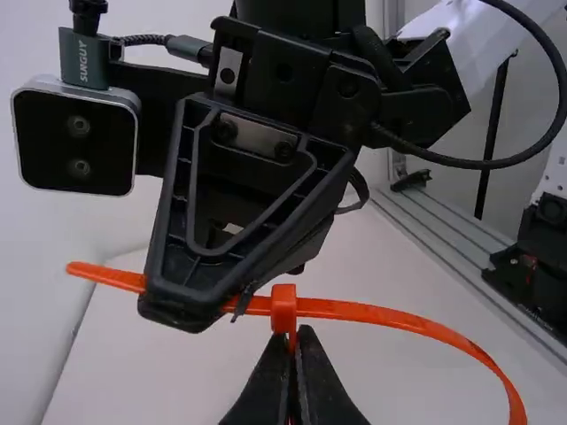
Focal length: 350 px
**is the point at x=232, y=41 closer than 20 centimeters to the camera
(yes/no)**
Yes.

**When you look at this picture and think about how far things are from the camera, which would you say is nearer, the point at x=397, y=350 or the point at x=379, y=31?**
The point at x=397, y=350 is nearer.

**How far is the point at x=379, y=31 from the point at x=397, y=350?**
Looks like 67.7 centimeters.

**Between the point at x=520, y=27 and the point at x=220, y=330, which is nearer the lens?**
The point at x=520, y=27 is the nearer one.

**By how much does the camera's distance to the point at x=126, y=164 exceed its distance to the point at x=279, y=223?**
4.9 centimeters behind.

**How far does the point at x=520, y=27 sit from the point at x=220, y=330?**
It comes to 54.5 centimeters.

